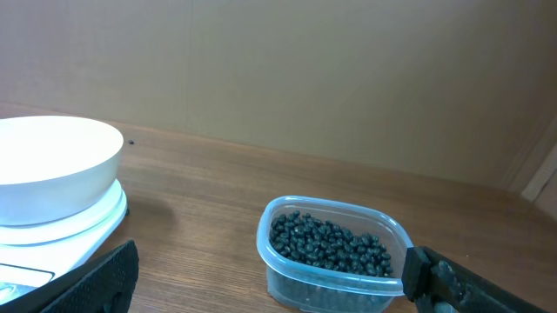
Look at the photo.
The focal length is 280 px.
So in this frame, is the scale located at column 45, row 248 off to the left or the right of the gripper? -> left
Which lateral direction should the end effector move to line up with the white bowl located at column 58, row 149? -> left
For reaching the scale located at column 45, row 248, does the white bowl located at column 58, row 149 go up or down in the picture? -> down
